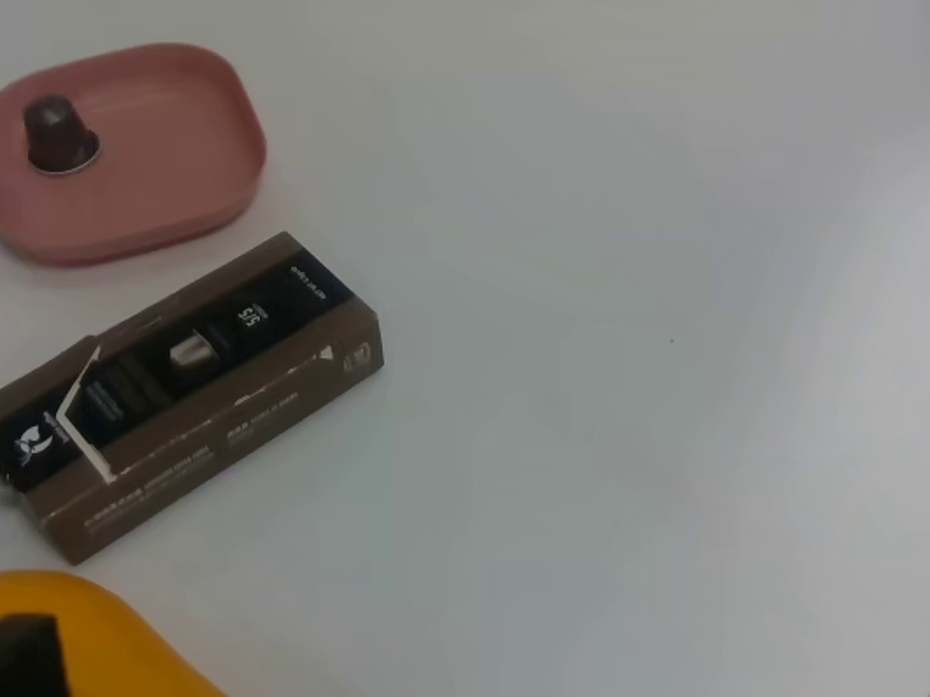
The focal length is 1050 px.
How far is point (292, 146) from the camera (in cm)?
54.3
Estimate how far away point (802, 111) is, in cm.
55.4
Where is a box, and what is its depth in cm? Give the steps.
Pixel: (188, 394)
Edge pixels: (13, 492), (340, 281)
Apparent size = √((340 − 13)² + (492 − 281)²) = 389 px
Physical size ≈ 15.0 cm
Depth = focal length × physical size / apparent size = 1050 × 15.0 / 389 = 40.5 cm
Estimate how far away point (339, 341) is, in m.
0.427
